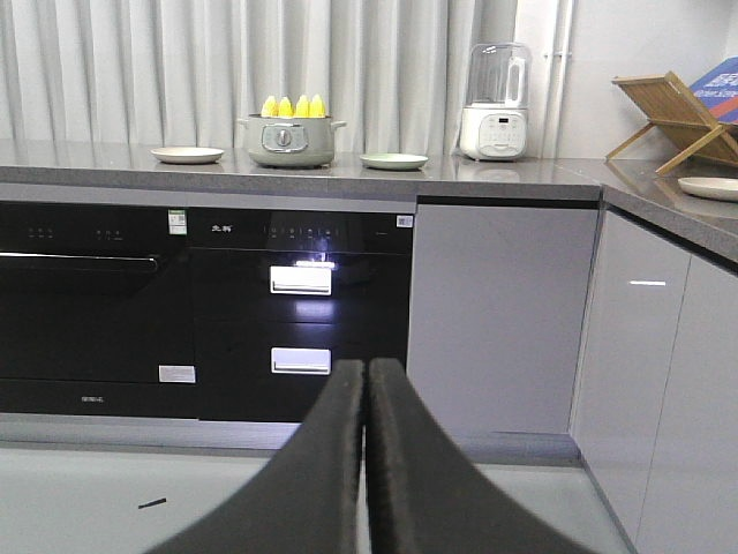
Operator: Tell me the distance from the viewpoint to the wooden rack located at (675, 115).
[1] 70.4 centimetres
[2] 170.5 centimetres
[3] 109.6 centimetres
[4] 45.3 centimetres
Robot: 2
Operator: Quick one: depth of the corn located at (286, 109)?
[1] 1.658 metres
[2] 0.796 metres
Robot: 1
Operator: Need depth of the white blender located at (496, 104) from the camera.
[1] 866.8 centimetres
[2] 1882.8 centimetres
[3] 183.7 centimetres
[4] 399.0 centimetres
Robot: 3
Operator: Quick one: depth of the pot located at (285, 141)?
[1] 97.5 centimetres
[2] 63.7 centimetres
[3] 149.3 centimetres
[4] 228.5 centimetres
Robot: 3
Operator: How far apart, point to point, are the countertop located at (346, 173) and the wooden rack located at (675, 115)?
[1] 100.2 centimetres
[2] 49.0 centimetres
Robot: 1
